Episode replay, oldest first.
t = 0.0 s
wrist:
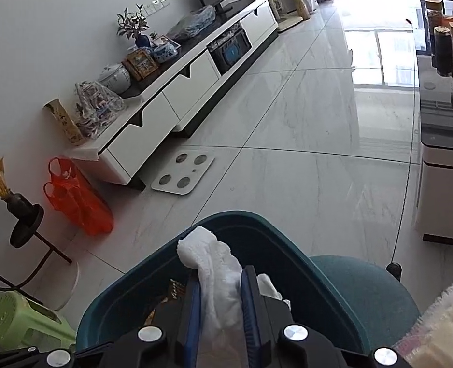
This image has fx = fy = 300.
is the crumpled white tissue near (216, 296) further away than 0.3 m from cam No
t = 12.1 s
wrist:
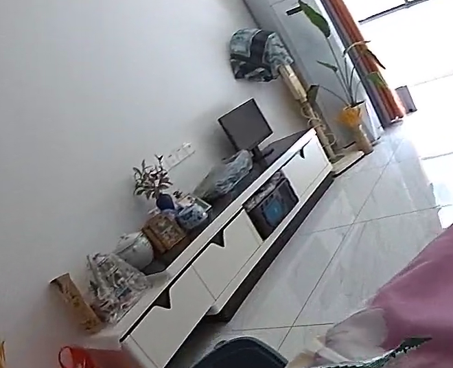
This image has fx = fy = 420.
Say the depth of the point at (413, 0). About 3.85 m
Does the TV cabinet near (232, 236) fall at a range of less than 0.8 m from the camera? No
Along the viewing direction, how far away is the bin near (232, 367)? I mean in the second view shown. About 0.41 m
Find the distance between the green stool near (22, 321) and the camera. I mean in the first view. About 0.75 m
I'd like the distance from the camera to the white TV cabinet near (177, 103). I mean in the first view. About 1.53 m
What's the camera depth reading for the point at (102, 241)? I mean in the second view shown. About 1.85 m
